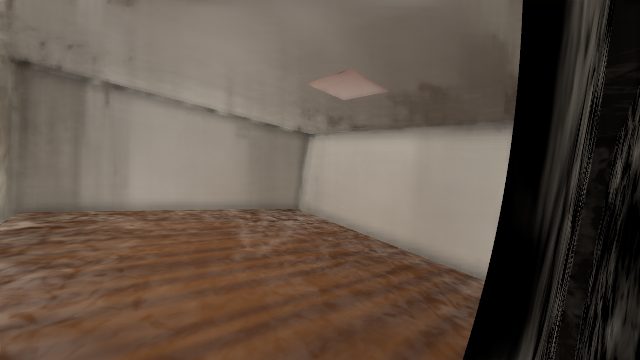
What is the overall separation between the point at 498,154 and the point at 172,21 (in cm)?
61.2

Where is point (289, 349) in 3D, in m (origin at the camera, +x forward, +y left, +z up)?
(0.230, 0.031, -0.171)

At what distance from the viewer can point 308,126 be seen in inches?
32.87

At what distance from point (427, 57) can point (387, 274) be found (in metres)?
0.369

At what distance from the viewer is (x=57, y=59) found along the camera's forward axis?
1.509 feet

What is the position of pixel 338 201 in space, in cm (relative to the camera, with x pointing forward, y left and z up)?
(84.3, -6.8, -7.9)

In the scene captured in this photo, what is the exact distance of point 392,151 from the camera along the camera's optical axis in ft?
2.252

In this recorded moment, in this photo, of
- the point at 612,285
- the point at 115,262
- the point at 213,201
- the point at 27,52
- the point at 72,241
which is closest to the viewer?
the point at 612,285

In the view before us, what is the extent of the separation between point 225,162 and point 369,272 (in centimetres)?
60.9

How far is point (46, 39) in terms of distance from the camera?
1.207ft

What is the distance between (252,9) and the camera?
227mm

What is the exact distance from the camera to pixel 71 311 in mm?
242

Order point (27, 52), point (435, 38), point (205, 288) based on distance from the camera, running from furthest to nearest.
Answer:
1. point (27, 52)
2. point (205, 288)
3. point (435, 38)

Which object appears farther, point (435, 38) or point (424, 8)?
point (435, 38)

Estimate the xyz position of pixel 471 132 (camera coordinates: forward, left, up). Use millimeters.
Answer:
(531, -352, 110)

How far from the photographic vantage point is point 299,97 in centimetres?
49.7

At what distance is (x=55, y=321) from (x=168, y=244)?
220mm

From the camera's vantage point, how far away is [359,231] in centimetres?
76.0

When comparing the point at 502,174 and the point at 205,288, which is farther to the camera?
the point at 502,174

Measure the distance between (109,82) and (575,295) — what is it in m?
1.073

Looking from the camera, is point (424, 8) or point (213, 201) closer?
point (424, 8)

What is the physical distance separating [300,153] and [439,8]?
829 millimetres

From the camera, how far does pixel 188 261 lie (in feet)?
1.265
